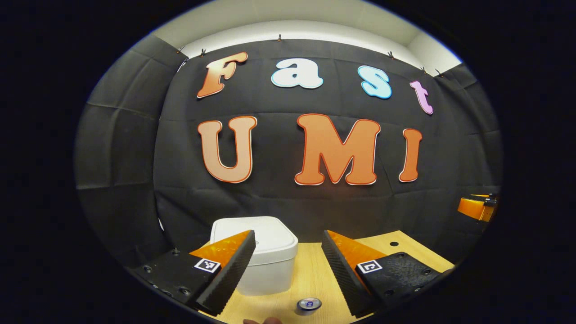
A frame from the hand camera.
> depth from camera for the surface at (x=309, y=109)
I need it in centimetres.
~55.6 centimetres.
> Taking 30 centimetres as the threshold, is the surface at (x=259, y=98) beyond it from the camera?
Yes.
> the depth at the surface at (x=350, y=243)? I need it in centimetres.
~10.3 centimetres.
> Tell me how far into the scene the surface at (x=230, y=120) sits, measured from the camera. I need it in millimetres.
~568 millimetres.
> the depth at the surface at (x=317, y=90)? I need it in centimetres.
~55.2 centimetres.
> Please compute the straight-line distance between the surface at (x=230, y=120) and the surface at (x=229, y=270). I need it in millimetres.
~628 millimetres.
